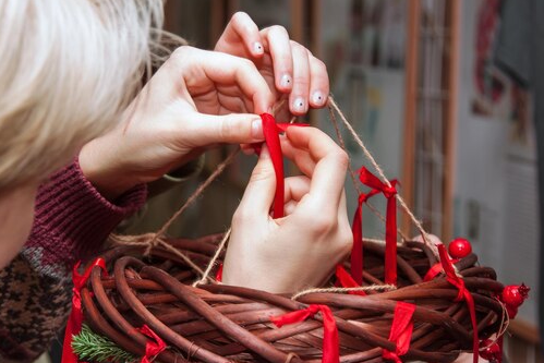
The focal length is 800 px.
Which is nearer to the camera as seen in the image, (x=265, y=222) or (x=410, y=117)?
(x=265, y=222)

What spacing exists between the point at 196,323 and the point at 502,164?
3.97 feet

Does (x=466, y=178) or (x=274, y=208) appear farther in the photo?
(x=466, y=178)

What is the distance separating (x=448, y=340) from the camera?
602 mm

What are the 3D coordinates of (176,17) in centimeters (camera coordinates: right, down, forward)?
(-38, -65, 322)

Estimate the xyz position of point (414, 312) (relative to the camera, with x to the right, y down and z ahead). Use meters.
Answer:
(0.10, 0.09, 0.56)

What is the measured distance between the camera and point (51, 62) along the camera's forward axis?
1.63 feet

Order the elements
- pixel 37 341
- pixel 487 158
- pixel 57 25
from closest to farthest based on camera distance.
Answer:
1. pixel 57 25
2. pixel 37 341
3. pixel 487 158

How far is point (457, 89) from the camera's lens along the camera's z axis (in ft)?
5.71

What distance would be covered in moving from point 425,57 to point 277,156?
1229 millimetres

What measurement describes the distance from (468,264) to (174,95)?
1.10 ft

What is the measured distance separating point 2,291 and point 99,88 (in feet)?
1.43

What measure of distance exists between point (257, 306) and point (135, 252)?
0.22 meters

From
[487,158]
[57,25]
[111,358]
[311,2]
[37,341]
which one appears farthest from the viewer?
[311,2]

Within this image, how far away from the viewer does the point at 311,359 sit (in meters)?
0.56

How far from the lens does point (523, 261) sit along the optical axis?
162 centimetres

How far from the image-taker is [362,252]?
79 cm

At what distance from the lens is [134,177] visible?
2.86ft

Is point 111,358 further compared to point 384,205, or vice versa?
point 384,205

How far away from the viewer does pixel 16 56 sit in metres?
0.48

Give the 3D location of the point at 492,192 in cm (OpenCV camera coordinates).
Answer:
(46, 2, 168)

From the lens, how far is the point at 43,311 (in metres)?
0.91

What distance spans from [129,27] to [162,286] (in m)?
0.19
